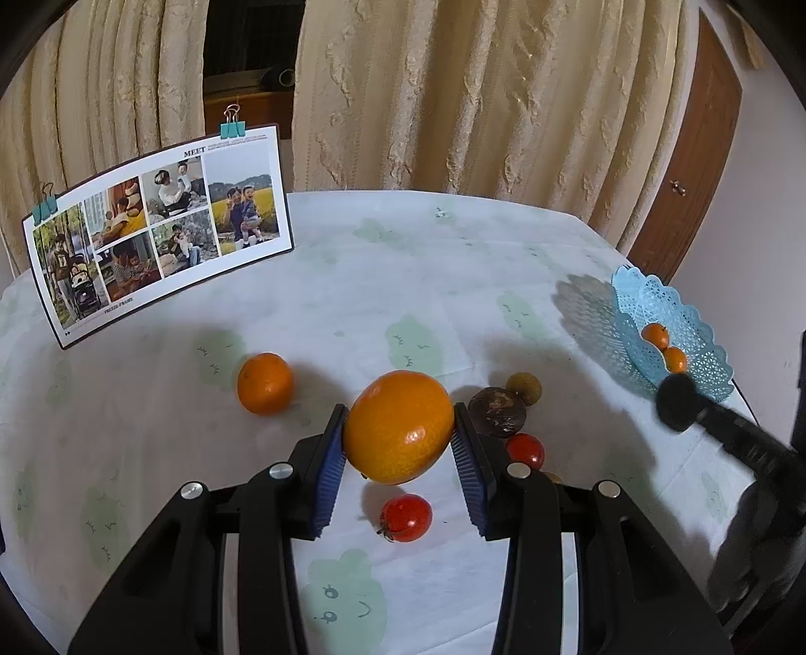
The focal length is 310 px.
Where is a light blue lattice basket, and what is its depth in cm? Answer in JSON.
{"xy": [642, 299], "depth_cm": 32.7}
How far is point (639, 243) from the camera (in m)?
1.252
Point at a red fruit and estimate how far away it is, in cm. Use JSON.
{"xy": [407, 515], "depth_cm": 13.5}
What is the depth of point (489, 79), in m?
0.515
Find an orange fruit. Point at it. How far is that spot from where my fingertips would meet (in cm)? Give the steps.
Where the fingertips would meet: at (399, 413), depth ≈ 13.1 cm
Orange fruit: at (398, 428), depth ≈ 9.4 cm
Ahead = object depth - fingertip depth = 9.4 - 13.1 = -3.7 cm
Right of the fingertips ≈ 0.0 cm
Down from the fingertips ≈ -0.5 cm
Total distance = sqrt(ahead^2 + right^2 + down^2) = sqrt((-3.7)^2 + 0.0^2 + (-0.5)^2) = 3.7 cm
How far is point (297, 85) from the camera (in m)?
0.370
